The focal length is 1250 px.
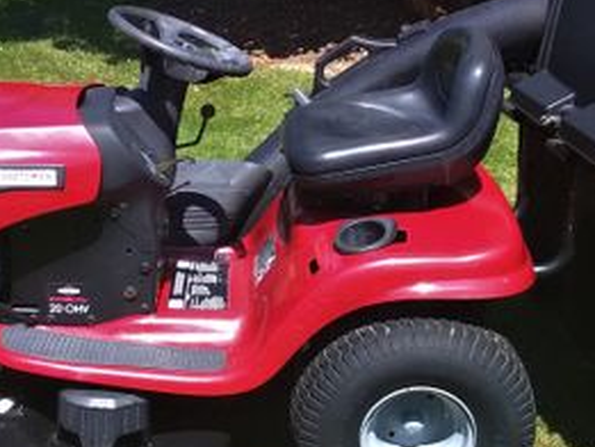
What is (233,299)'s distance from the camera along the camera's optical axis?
345 centimetres

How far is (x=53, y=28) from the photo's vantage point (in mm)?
8906

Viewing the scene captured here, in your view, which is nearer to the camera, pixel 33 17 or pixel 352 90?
pixel 352 90

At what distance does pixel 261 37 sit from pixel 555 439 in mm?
5218

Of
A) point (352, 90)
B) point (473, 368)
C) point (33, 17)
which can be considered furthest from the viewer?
point (33, 17)

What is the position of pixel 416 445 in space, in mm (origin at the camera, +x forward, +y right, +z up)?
(3269, 310, -582)

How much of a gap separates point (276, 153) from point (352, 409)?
106 centimetres

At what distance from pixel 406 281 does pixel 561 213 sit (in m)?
0.87

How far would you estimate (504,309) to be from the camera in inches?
178

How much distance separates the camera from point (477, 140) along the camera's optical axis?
3129 millimetres

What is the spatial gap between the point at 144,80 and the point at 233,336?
74 centimetres

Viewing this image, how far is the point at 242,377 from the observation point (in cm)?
316

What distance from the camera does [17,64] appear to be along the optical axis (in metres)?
7.90

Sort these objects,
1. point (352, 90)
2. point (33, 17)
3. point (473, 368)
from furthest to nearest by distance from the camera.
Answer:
point (33, 17) → point (352, 90) → point (473, 368)

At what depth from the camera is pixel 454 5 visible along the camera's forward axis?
862cm

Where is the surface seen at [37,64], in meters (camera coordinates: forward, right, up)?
(7.91, -1.66, 1.01)

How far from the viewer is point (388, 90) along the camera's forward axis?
358cm

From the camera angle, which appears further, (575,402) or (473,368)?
(575,402)

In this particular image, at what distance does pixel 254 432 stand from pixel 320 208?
790 mm

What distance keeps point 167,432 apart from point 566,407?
1.36 meters

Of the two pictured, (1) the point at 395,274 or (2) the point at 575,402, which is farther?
(2) the point at 575,402

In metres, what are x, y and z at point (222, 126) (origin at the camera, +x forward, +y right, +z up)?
(6.70, -0.41, 0.52)

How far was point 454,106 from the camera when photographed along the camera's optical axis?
316 centimetres
